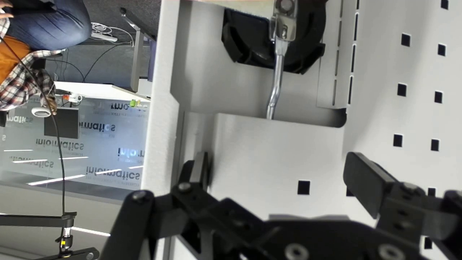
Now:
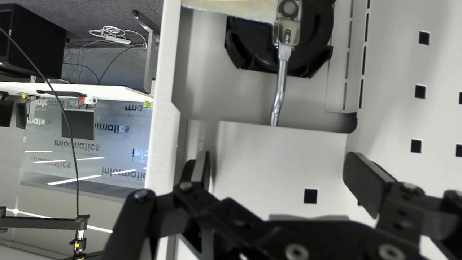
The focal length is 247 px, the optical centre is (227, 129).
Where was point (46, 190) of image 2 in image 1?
[26, 190]
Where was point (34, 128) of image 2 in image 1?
[14, 126]
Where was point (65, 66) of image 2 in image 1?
[48, 62]
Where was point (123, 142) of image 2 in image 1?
[108, 141]
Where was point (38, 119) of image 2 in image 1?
[19, 117]
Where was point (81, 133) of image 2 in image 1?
[64, 131]
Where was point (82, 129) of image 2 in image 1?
[66, 127]
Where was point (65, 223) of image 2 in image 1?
[50, 221]
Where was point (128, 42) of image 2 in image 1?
[115, 39]
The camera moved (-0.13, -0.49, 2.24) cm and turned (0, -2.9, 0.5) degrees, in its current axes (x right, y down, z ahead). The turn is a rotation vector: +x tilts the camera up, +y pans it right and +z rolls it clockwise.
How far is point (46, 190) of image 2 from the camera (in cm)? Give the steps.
Match in image 1: (26, 190)
Lens distortion: small
Without the rotation = (26, 190) rotated by (0, 2.9, -0.5) degrees = (46, 189)
Disparity in y = 189 − 190 = -1 px, too small to triangulate
Depth by eye ≈ 341.7 cm
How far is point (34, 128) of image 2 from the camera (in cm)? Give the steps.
Match in image 1: (14, 126)
Lens distortion: small
Without the rotation = (14, 126) rotated by (0, 2.9, -0.5) degrees = (35, 128)
Disparity in x = 35 − 34 = 1 px, too small to triangulate
Depth by eye ≈ 356.6 cm
